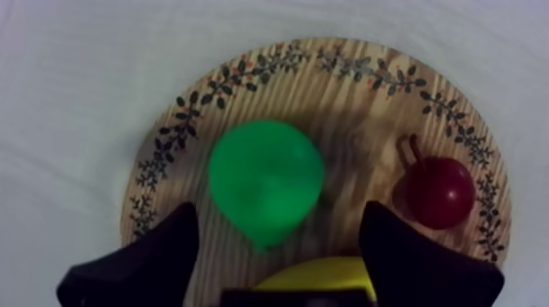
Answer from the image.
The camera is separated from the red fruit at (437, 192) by 18.5cm.
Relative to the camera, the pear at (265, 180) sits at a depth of 17.1cm.
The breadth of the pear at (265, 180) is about 6.9cm.
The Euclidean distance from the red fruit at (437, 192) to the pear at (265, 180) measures 11.2cm.
